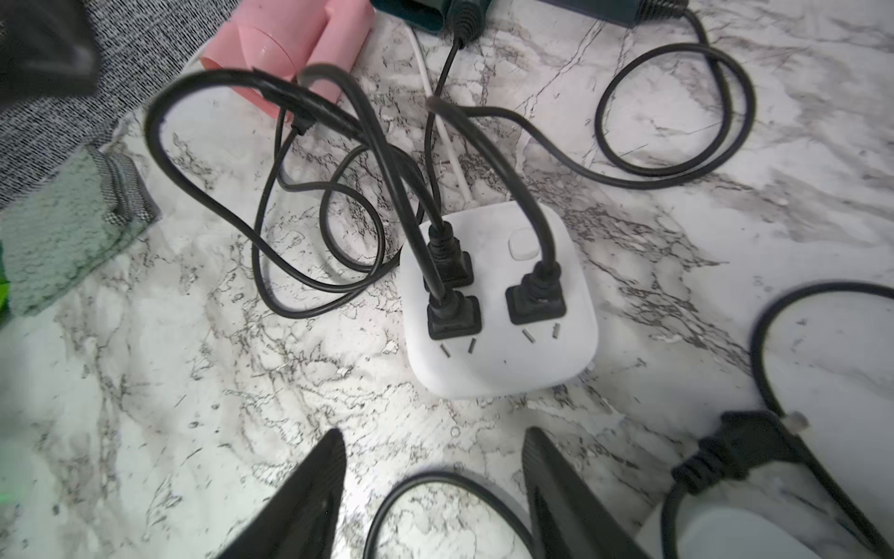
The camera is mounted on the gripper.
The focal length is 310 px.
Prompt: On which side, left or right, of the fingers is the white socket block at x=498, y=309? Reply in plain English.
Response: It's right for the white socket block at x=498, y=309.

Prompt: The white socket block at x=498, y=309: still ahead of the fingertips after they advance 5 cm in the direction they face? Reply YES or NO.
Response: YES

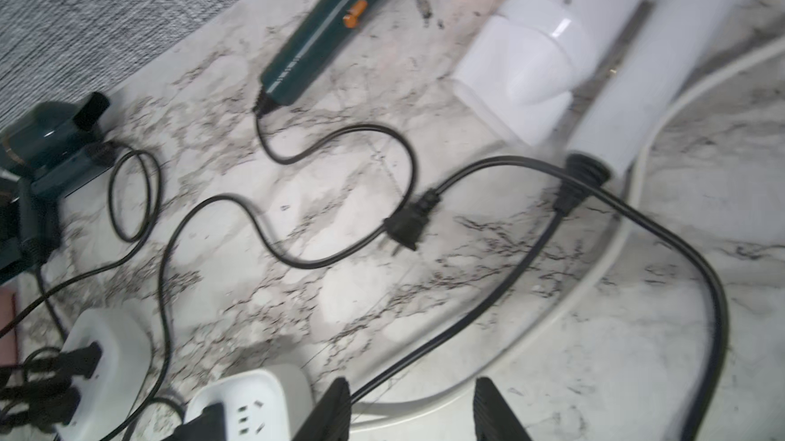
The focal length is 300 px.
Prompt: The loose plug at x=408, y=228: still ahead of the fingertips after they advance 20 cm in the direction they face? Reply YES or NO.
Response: NO

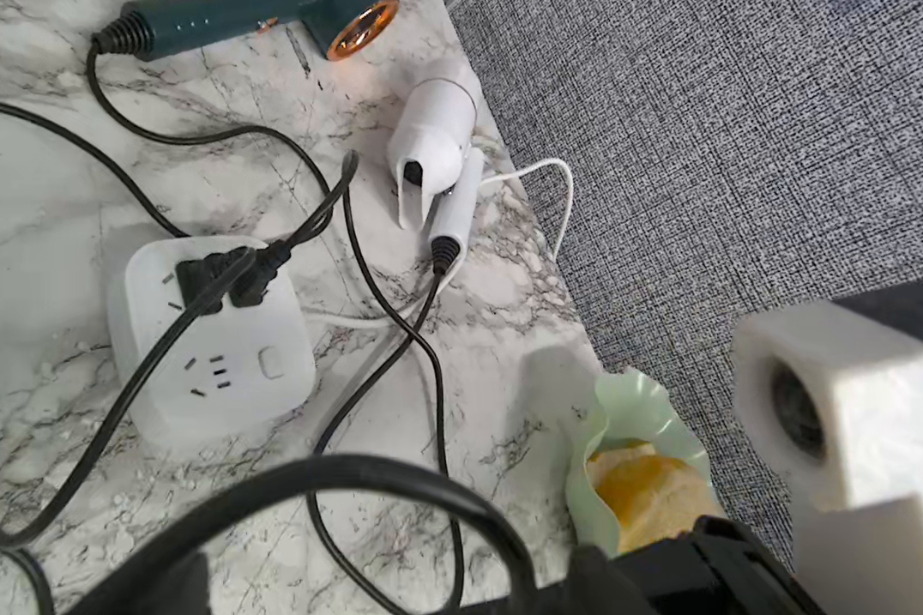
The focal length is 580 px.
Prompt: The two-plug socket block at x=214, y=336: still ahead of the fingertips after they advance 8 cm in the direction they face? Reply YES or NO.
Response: YES

